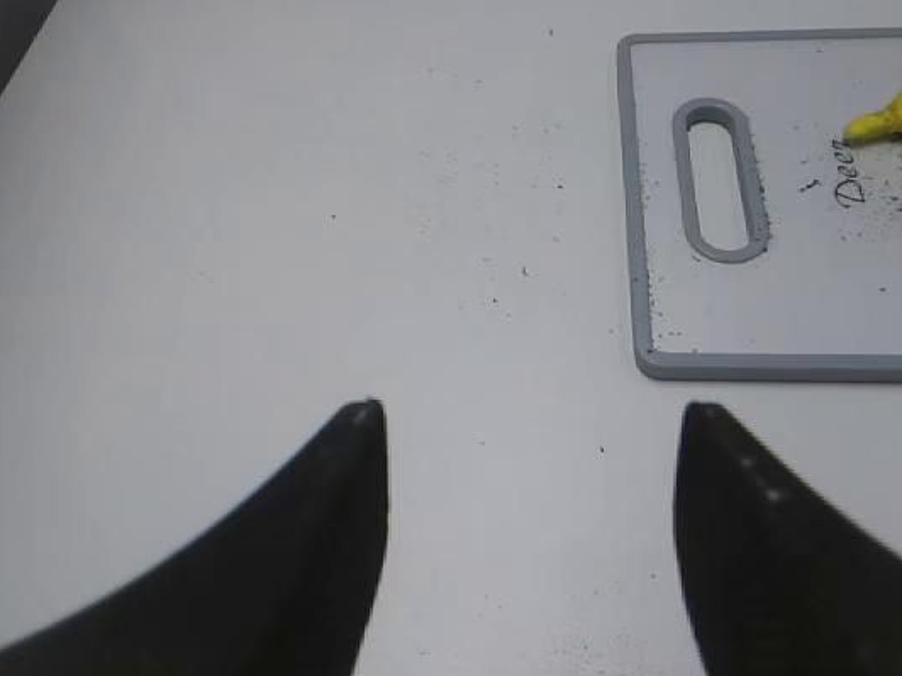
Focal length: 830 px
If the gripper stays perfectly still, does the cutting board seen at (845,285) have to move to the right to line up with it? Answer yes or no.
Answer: No
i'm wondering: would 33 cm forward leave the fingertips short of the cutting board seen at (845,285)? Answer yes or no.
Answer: No
